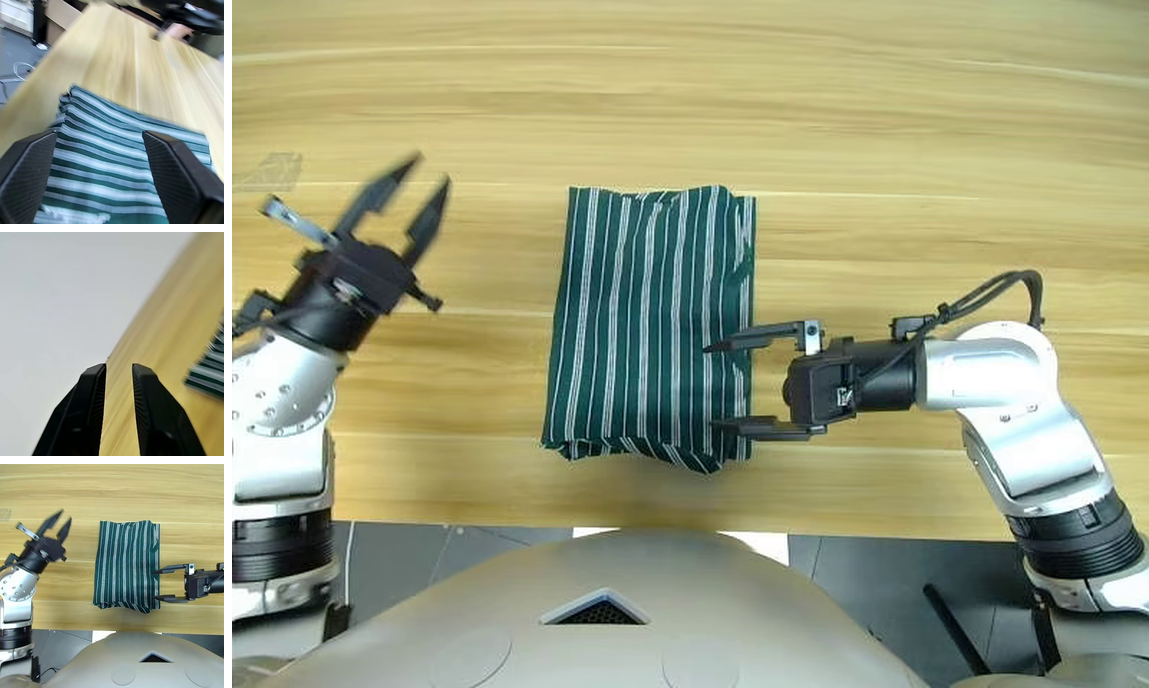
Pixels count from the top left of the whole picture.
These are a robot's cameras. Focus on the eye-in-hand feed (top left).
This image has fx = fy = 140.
Which one's further back, the striped T-shirt located at (109,154) or the spot at pixel (169,77)? Reply in plain English.
Of the striped T-shirt located at (109,154) and the spot at pixel (169,77), the one with the larger depth is the spot at pixel (169,77).
Using depth, how far is the spot at pixel (169,77) from the spot at pixel (70,136)? Answer in inches. Roughly is fine. Reply in plain English.
The 3D distance between the spot at pixel (169,77) and the spot at pixel (70,136) comes to 16 inches.
is the spot at pixel (68,201) closer than 2 inches to the camera
Write 1 for yes and 0 for no.
0
Check which of the spot at pixel (50,150) and the spot at pixel (45,115) is farther from the camera. Reply in plain English.
Looking at the spot at pixel (50,150) and the spot at pixel (45,115), the one further back is the spot at pixel (45,115).
the depth at the spot at pixel (158,137)? Answer in inches. Roughly is fine. Reply in plain English.
Along the camera's viewing axis, the spot at pixel (158,137) is 3 inches out.
What's the distance to the spot at pixel (70,136) from the camera position? Answer in inches. Roughly is fine. Reply in plain English.
The photo places the spot at pixel (70,136) at a depth of 8 inches.
Tell me if the spot at pixel (108,60) is beyond 10 inches from the camera. Write 1 for yes and 0 for no.
1
Please determine how far apart the spot at pixel (68,201) and the striped T-shirt located at (109,154) are. Answer in inches. Roughly is fine. Reply in plain English.
A straight line from the spot at pixel (68,201) to the striped T-shirt located at (109,154) would be 3 inches long.
